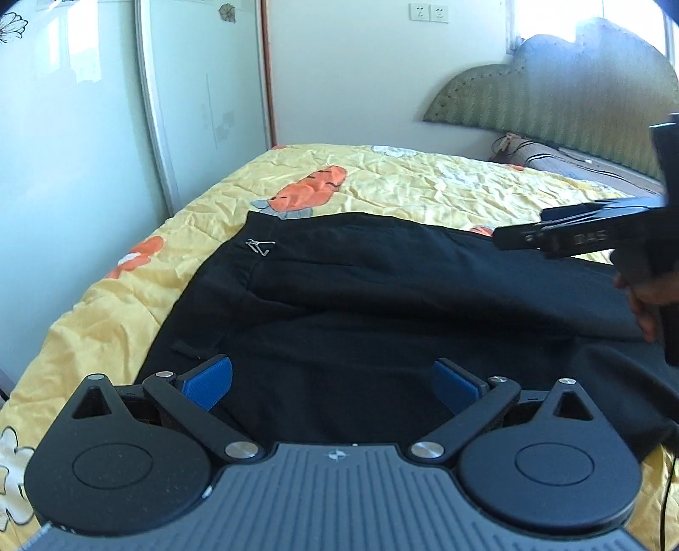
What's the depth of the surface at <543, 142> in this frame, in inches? About 43.8 inches
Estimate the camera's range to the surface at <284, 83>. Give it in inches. About 51.7 inches
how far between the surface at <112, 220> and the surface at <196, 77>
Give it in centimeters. About 56.1 centimeters
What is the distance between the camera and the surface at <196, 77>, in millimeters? About 823 millimeters
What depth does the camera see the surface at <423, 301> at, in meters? About 0.266 meters
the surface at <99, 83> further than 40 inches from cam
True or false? False
